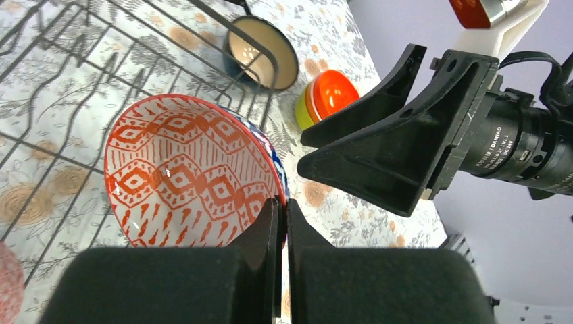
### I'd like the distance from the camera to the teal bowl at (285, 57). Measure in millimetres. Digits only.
463

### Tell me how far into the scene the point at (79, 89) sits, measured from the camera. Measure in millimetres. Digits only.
324

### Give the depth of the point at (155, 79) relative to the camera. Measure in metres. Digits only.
0.382

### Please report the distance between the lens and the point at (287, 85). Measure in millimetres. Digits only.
437

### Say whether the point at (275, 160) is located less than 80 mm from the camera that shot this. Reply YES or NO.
NO.

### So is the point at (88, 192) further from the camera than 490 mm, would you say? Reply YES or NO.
NO.

